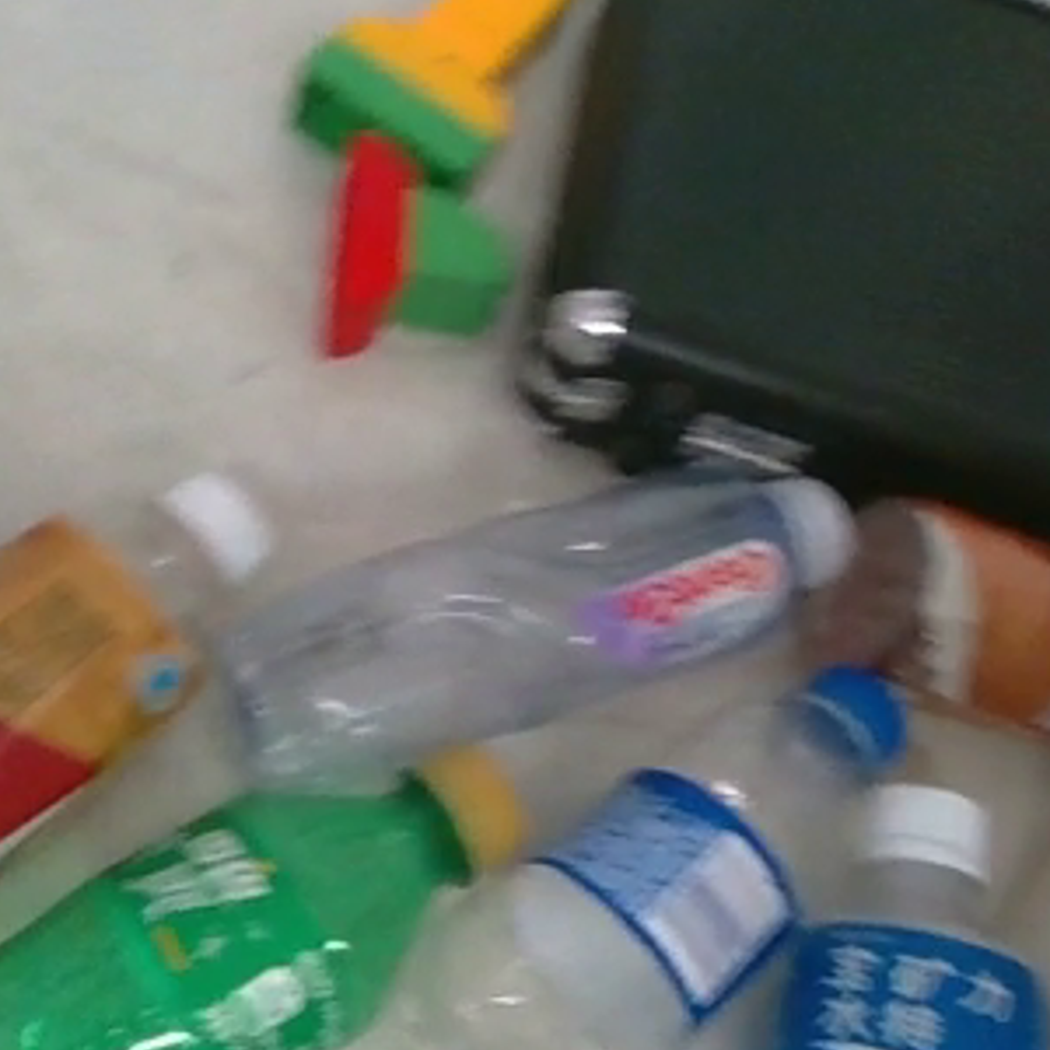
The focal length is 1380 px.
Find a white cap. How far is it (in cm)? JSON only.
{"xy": [925, 831], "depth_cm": 35.1}
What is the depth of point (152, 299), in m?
0.417
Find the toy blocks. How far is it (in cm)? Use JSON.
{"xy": [425, 134], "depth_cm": 42.9}
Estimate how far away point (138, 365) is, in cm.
40.7
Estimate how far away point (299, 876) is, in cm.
29.6
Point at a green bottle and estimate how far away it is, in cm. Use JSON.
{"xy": [141, 999], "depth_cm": 27.9}
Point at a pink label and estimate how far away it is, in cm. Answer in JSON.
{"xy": [698, 600], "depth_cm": 35.8}
